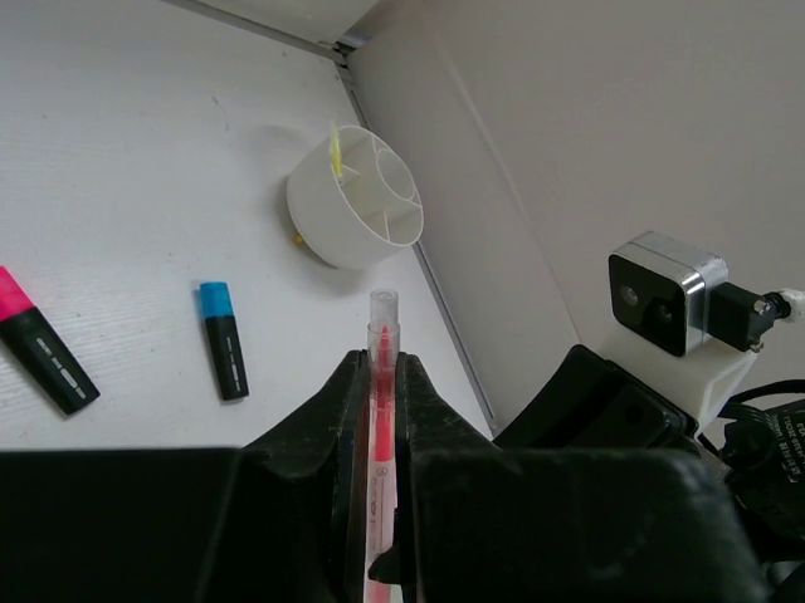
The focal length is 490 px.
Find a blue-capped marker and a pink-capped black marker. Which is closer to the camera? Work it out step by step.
Blue-capped marker: at (216, 302), depth ≈ 42.9 cm
Pink-capped black marker: at (29, 336), depth ≈ 31.3 cm
Depths: 31.3 < 42.9
Closer to the camera: pink-capped black marker
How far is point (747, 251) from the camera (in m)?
0.59
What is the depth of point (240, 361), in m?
0.43
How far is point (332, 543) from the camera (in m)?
0.06
